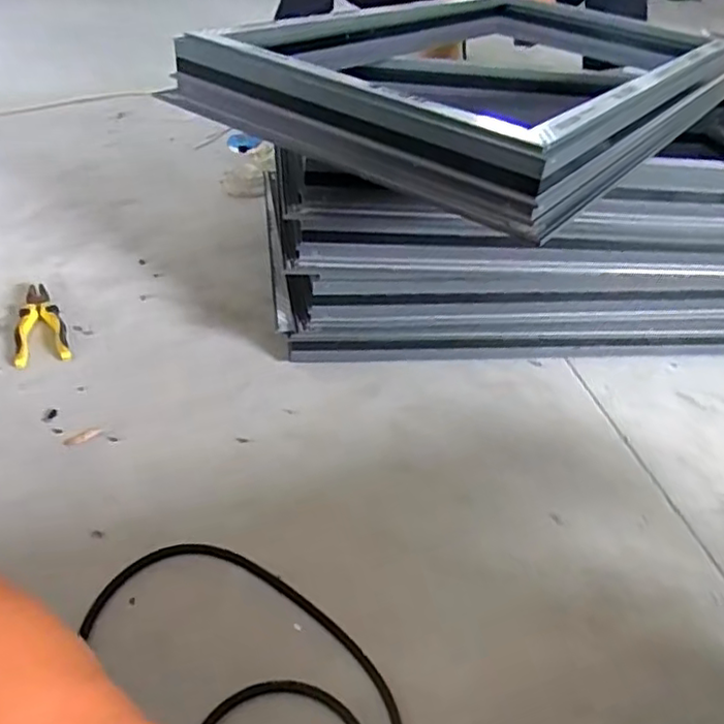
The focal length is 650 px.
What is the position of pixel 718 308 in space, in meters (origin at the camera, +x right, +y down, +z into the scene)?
(0.548, -0.082, 0.996)

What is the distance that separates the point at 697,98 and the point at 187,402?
90.1cm

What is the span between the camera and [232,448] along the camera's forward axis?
820 millimetres

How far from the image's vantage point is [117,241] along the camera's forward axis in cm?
118.2

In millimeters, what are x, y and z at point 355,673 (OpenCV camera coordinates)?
(-6, 288, 603)

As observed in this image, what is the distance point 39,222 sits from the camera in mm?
1204

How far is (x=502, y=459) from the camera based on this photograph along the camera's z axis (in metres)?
0.821

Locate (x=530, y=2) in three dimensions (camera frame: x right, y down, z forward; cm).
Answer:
(34.3, -73.2, 132.1)

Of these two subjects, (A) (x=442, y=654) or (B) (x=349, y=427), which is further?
(B) (x=349, y=427)

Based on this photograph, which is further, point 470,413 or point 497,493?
point 470,413

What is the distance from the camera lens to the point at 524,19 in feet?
4.480

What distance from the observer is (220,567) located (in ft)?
2.180

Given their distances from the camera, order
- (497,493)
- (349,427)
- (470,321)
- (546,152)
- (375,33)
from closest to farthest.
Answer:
(546,152) < (497,493) < (349,427) < (470,321) < (375,33)

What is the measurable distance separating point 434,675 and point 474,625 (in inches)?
2.65

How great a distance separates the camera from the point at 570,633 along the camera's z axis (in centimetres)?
64.6

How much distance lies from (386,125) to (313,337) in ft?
1.034

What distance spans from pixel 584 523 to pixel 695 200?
1.481 feet

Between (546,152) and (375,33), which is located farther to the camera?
(375,33)

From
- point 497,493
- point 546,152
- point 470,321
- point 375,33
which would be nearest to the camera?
point 546,152

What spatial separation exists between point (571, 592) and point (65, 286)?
85.0 centimetres

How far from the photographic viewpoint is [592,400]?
37.63 inches

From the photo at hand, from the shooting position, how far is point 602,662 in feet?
2.042

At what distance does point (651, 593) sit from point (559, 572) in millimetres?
98
